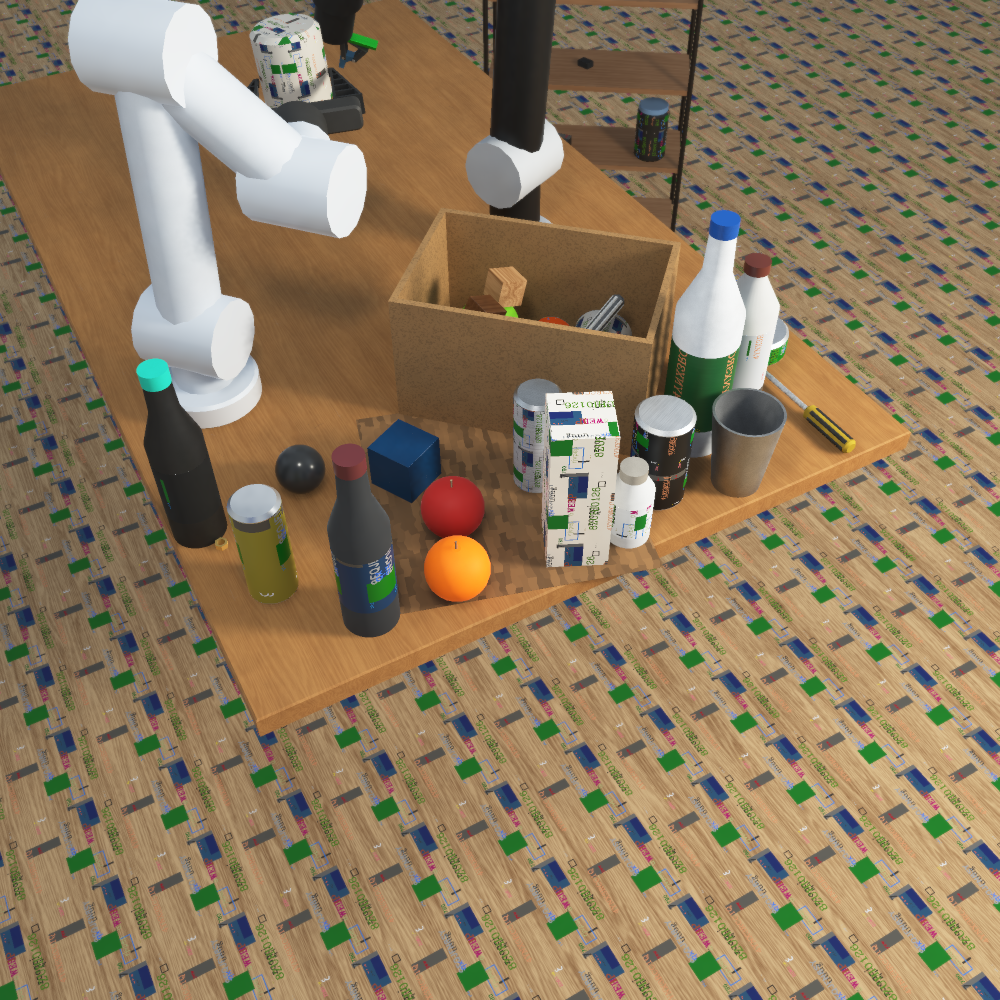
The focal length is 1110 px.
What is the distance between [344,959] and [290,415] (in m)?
0.980

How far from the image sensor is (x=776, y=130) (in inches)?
146.58

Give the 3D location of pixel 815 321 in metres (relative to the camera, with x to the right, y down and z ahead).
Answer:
(0.854, -0.483, 3.006)

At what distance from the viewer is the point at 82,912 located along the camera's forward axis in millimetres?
1893

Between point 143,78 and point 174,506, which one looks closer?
point 143,78

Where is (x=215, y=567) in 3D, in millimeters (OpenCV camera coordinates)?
(-308, 73, 1203)

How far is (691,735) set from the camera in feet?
6.969

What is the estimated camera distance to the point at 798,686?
2199 millimetres

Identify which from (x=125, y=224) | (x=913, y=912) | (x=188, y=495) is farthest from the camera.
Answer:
(x=913, y=912)

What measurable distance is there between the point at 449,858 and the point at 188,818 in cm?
48.2

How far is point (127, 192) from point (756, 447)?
1093 mm

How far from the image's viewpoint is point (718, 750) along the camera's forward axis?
2101 mm

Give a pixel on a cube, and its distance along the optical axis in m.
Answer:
(505, 286), 1.320 m

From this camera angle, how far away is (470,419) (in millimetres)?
1346

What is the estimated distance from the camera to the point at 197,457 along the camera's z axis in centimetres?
114.1

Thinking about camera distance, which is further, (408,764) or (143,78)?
(408,764)

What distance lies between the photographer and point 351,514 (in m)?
1.021

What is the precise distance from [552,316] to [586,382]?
219 mm
